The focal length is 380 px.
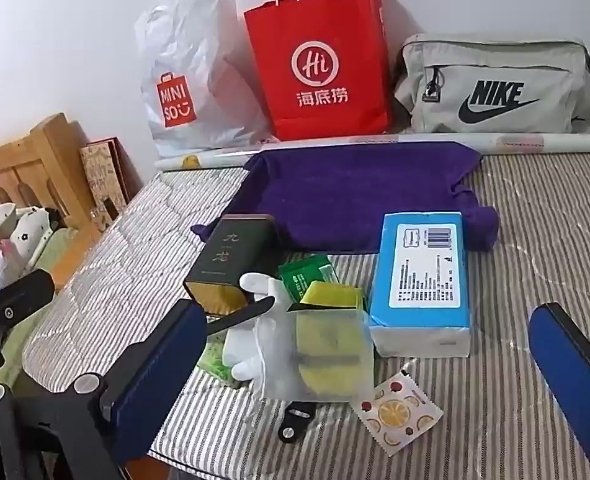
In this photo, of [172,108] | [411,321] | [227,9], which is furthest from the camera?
[172,108]

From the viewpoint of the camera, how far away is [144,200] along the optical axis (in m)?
0.719

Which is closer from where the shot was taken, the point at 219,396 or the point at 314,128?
the point at 219,396

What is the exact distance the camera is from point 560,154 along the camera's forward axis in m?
0.515

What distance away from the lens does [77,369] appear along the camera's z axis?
434mm

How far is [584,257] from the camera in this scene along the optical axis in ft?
1.184

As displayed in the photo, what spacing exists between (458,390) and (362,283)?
17.2 centimetres

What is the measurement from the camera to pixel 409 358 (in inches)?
13.77

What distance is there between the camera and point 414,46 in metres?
0.571

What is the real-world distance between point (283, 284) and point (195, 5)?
0.530 meters

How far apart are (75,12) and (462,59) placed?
96.1cm

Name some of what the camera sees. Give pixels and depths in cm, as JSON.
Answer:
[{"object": "purple cloth", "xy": [355, 194], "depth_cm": 55.9}, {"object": "dark tin", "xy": [232, 262], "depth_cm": 42.2}, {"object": "paper roll", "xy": [541, 144], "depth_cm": 50.9}, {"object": "blue tissue pack", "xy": [423, 282], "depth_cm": 33.9}]

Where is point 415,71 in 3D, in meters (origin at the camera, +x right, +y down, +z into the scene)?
(0.203, -0.290, 0.591)

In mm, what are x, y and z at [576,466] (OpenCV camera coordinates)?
(217, 202, 214)

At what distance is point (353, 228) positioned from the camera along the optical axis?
45.7 cm

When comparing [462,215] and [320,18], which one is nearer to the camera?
[462,215]

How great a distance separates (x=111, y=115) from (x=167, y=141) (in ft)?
1.163

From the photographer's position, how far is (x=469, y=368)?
0.320 meters
